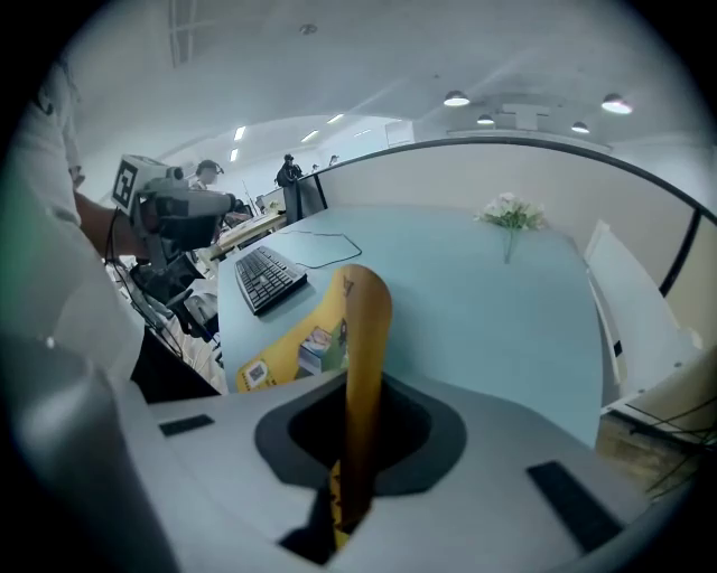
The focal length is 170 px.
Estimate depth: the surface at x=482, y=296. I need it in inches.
9.3

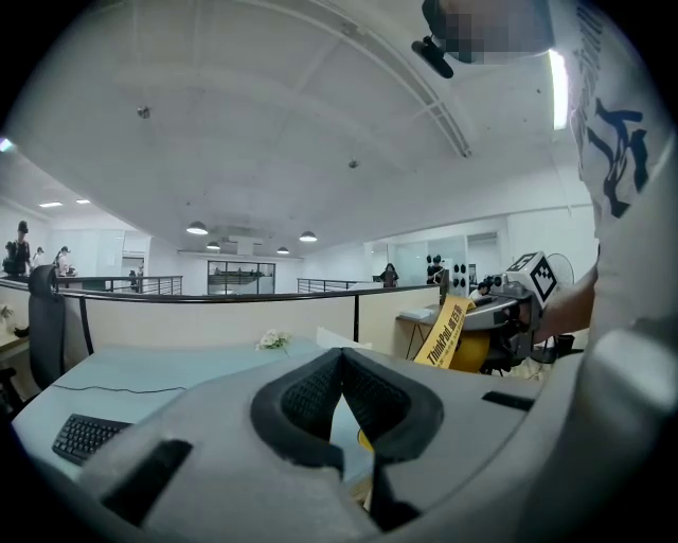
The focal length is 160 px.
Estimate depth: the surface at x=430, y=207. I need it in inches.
117.2

